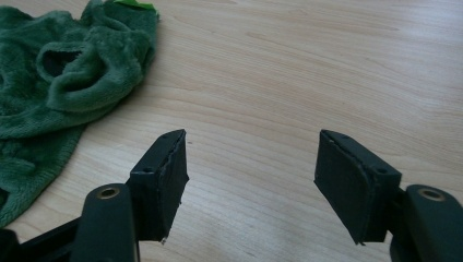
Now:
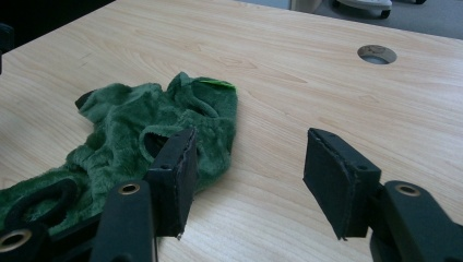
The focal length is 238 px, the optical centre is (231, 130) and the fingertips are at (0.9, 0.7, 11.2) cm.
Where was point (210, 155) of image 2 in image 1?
[116, 64]
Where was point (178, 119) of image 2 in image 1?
[85, 38]
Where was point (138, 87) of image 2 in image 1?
[41, 17]
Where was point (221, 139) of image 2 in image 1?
[128, 46]
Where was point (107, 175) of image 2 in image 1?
out of view
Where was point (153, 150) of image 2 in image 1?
[53, 69]
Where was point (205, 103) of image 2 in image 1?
[117, 20]
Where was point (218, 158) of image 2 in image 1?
[125, 65]
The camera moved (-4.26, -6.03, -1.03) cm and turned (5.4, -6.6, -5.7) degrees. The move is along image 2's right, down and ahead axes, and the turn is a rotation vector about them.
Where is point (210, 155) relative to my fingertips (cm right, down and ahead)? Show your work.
In image 1: (116, 64)
Lens distortion: small
Corrected for the turn = (116, 64) rotated by (-5.4, 6.6, 5.7) degrees = (156, 81)
Disparity in y = 81 - 155 = -74 px
Pixels from centre = 81 - 130 = -49 px
Depth = (focal length * move down - pixels from centre * move ahead) / disparity = (238 * (-6.03) - (-49) * (-1.03)) / (-74) = (-1435.14 - 50.47) / (-74) = -1485.61 / (-74) = 20.1 cm
Right of the camera = (x - centre x) * depth / focal length = (210 - 231) * 20.1 / 238 = -1.8 cm
Down from the camera = (y - centre y) * depth / focal length = (155 - 130) * 20.1 / 238 = 2.1 cm
From the fingertips = (right, down, depth) - fingertips = (-1.8, 2.1, 20.1) - (0.9, 0.7, 11.2) = (-2.7, 1.4, 8.9) cm
Between the fingers? no
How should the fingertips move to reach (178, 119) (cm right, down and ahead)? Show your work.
In image 1: (85, 38)
Lens distortion: small
Corrected for the turn = (85, 38) rotated by (-5.4, 6.6, 5.7) degrees = (132, 56)
Disparity in y = 56 - 119 = -63 px
Pixels from centre = 56 - 130 = -74 px
Depth = (focal length * move down - pixels from centre * move ahead) / disparity = (238 * (-6.03) - (-74) * (-1.03)) / (-63) = (-1435.14 - 76.22) / (-63) = -1511.36 / (-63) = 24.0 cm
Right of the camera = (x - centre x) * depth / focal length = (178 - 231) * 24.0 / 238 = -5.3 cm
Down from the camera = (y - centre y) * depth / focal length = (119 - 130) * 24.0 / 238 = -1.1 cm
From the fingertips = (right, down, depth) - fingertips = (-5.3, -1.1, 24.0) - (0.9, 0.7, 11.2) = (-6.2, -1.8, 12.8) cm
Between the fingers? no
